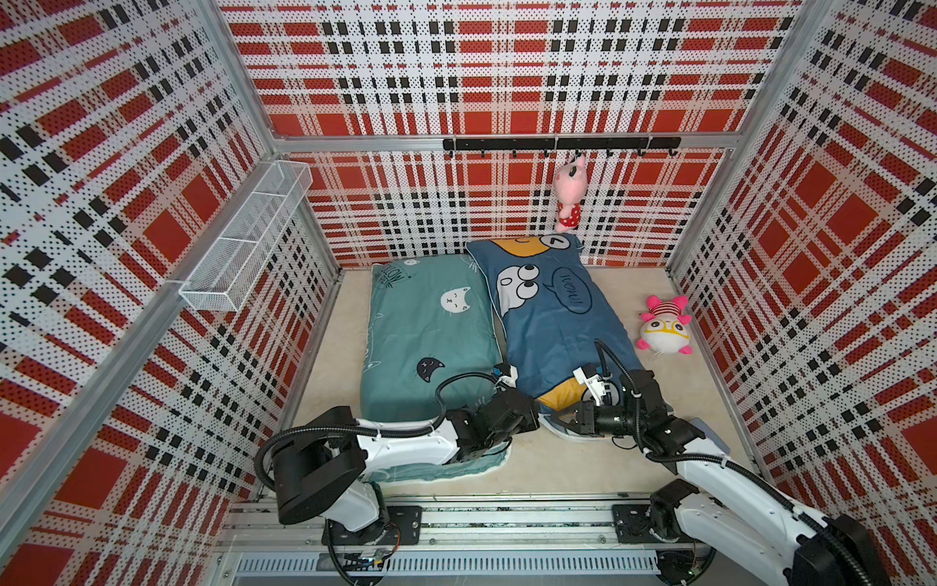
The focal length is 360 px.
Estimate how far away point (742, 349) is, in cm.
94.4
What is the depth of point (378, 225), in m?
1.149
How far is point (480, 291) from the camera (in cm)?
106.7
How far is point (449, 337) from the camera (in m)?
0.949
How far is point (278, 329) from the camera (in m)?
0.964
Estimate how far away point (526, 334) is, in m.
0.912
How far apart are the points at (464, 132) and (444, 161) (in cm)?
10.1
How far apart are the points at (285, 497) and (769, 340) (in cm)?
101.3
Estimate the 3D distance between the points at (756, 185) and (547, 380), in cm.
71.4
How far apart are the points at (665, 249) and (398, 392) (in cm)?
98.2
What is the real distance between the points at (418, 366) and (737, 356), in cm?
85.0
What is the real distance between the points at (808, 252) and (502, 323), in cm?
69.9
